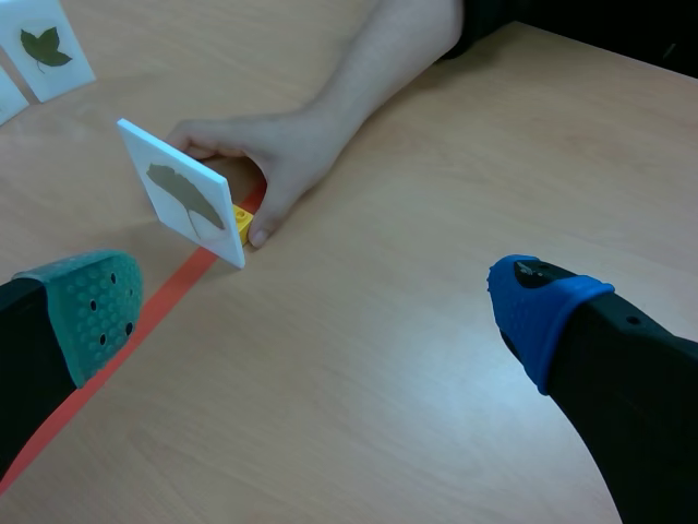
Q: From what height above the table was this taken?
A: 301 mm.
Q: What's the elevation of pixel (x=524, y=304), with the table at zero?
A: 218 mm.
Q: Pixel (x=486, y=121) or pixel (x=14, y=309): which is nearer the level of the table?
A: Pixel (x=486, y=121).
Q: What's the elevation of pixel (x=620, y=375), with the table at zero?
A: 234 mm.
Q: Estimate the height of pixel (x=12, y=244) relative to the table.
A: 0 mm.
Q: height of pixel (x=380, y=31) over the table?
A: 91 mm.
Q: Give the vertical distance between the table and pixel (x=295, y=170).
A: 48 mm.
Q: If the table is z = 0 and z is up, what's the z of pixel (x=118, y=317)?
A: 204 mm.
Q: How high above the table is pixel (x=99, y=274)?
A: 217 mm.
